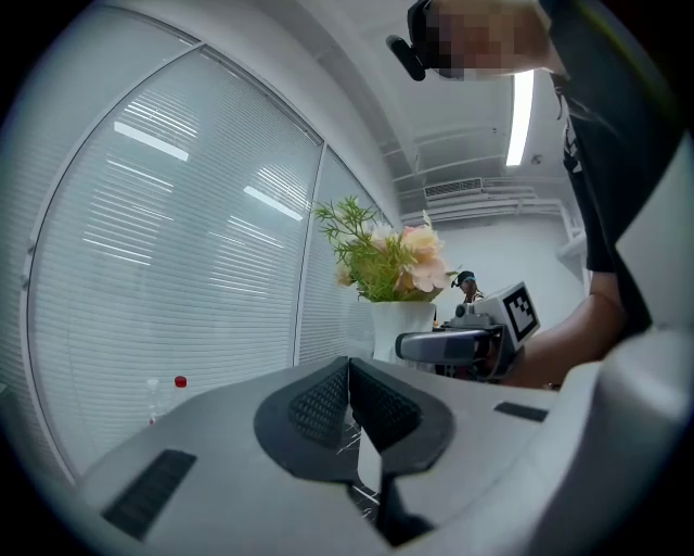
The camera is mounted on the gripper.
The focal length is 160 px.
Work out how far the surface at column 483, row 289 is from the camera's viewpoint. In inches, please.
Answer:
~87.3 in
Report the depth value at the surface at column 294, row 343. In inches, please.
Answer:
~31.6 in
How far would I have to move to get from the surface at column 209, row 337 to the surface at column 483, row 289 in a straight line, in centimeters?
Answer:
~322.9 cm
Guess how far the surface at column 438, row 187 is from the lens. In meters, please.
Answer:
~2.074 m
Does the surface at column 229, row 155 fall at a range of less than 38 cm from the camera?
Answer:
Nope
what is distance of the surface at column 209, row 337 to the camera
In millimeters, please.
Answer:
~493 mm
